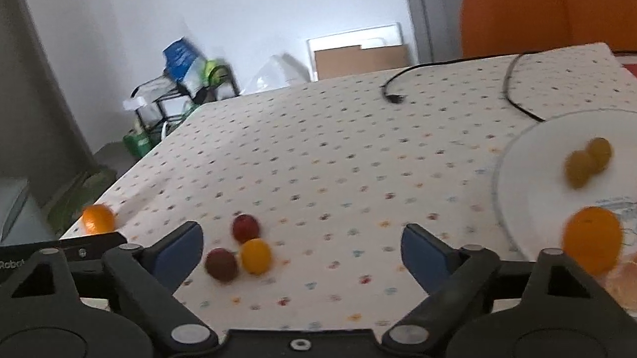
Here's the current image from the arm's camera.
Query: Report the depth value at the dark fruit located at [222, 263]. Use cm.
Result: approximately 26.3 cm
Query: Which is more close to camera, the white plate or the red fruit located at [245, 227]?
Result: the white plate
Query: Ignore everything else; how wide is the small orange fruit located at [255, 256]? Use cm.
Result: approximately 2.8 cm
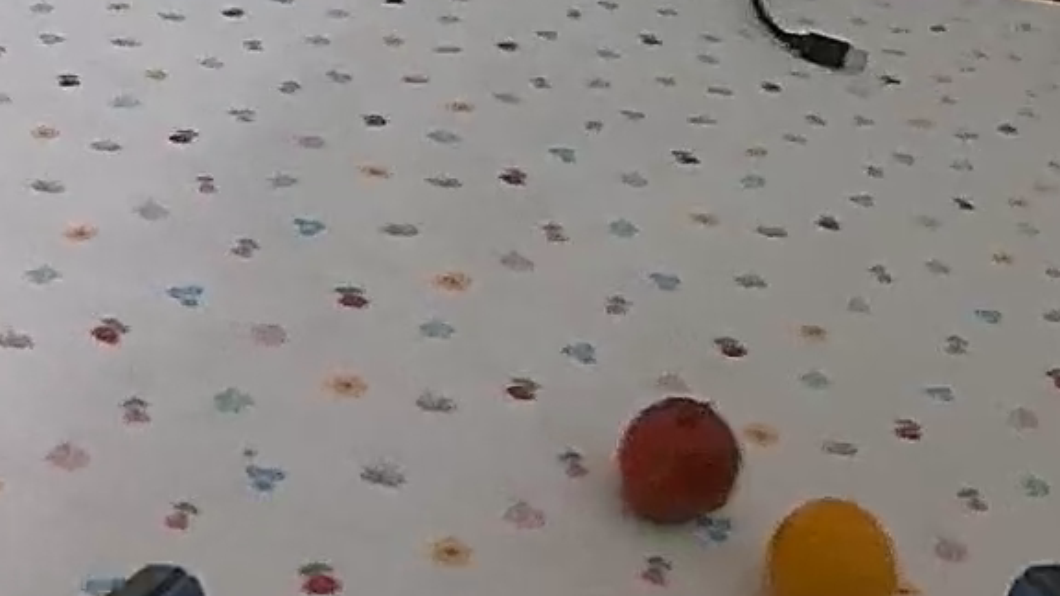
Query: Report the depth value at the yellow-orange fruit located at [832, 569]. Use cm.
Result: approximately 24.4 cm
Query: Ignore everything else; how wide is the red fruit located at [676, 460]? Use cm.
Result: approximately 2.4 cm
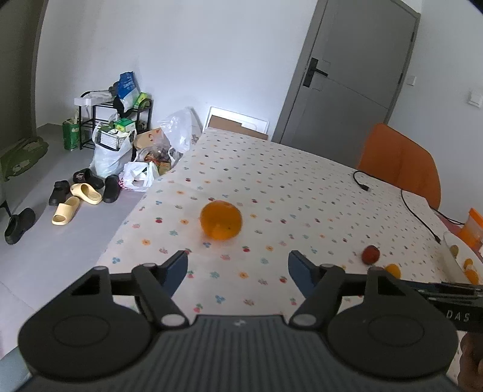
Query: Report the depth value at the orange. Use cm.
Result: approximately 20.1 cm
Query: Ignore everything else; how wide is the orange? Use cm.
Result: approximately 4.0 cm
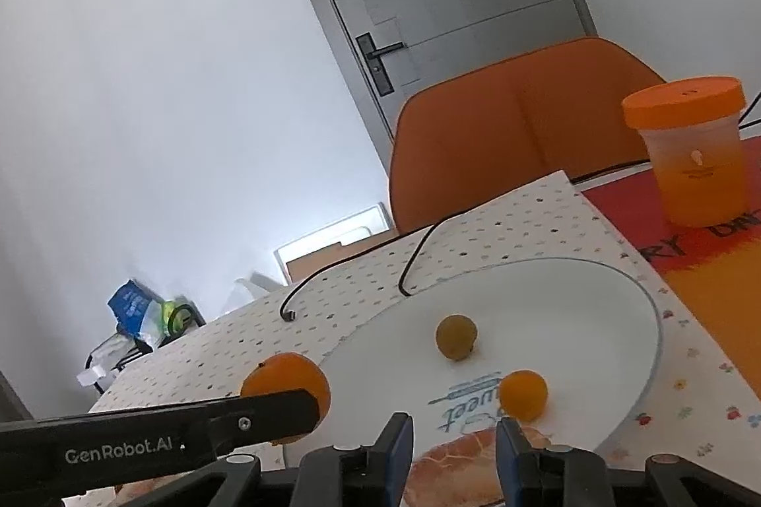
Query: Report the depth value at the brown-green round fruit located at [455, 337]. Use cm.
Result: approximately 30.8 cm
Query: Ignore everything else; how wide is the brown-green round fruit located at [455, 337]? Use cm.
Result: approximately 2.6 cm
